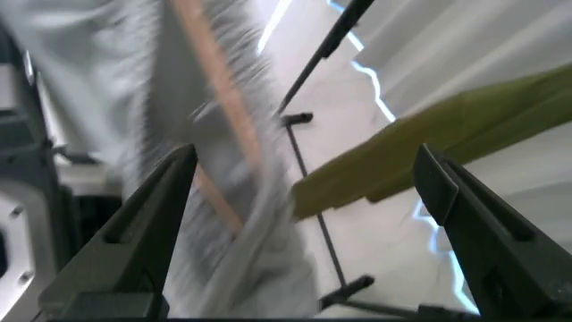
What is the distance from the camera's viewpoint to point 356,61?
1521 mm

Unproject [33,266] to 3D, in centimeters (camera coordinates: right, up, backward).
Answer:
(-22.3, -9.4, -25.4)

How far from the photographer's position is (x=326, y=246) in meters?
1.13

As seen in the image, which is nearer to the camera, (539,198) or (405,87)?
(539,198)

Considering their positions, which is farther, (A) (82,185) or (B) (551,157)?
(B) (551,157)

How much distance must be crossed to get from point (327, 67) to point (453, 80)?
57.1 cm

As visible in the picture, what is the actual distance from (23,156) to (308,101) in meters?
1.16

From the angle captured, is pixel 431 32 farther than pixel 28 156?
Yes

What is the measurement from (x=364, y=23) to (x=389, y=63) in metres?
0.25

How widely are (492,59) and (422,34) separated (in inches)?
12.92

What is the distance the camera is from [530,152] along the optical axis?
3.136 ft

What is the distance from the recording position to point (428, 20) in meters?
1.20

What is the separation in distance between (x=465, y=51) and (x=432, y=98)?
0.22 metres

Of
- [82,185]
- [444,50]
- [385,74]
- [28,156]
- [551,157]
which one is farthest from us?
[385,74]

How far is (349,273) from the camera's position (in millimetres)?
1137

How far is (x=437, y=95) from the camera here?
1218mm

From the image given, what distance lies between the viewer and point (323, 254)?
1.12 metres

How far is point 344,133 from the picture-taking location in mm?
1361

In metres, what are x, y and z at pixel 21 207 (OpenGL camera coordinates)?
(-0.244, -0.043, -0.266)

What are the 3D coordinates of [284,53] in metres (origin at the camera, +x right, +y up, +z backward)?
(0.007, 0.515, -1.378)

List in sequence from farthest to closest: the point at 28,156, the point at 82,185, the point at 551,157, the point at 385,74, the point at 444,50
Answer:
the point at 385,74, the point at 444,50, the point at 551,157, the point at 82,185, the point at 28,156

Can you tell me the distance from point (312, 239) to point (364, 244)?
0.797 feet

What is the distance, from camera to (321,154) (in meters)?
1.28
